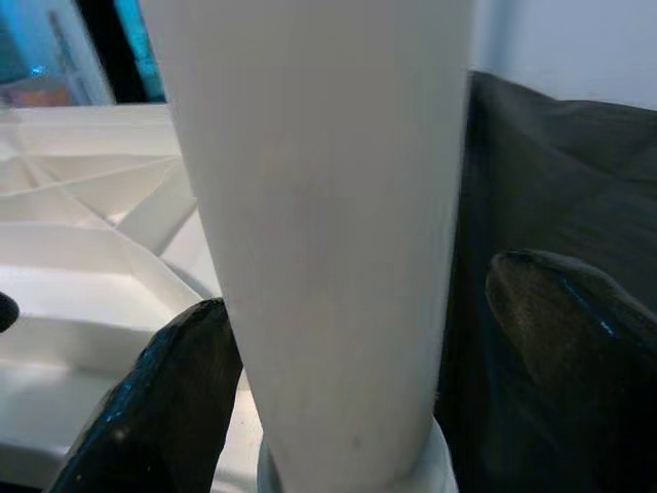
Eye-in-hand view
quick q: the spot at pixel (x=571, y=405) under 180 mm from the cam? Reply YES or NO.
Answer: YES
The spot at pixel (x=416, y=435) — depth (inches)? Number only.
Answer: 3.1
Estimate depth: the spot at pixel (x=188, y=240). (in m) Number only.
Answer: 0.307
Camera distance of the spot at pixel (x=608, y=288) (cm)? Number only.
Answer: 7.4
